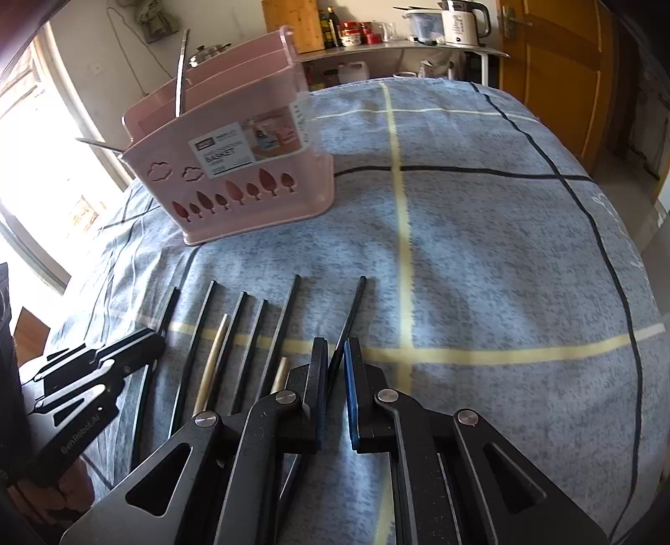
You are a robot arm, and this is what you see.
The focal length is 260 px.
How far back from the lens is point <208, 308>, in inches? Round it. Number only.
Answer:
6
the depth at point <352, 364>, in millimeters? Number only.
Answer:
99
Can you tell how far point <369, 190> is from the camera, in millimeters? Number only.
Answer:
189
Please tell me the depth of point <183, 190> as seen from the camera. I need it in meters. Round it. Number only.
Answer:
0.17
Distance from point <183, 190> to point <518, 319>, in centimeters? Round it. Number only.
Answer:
24
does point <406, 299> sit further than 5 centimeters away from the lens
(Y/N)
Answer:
Y.
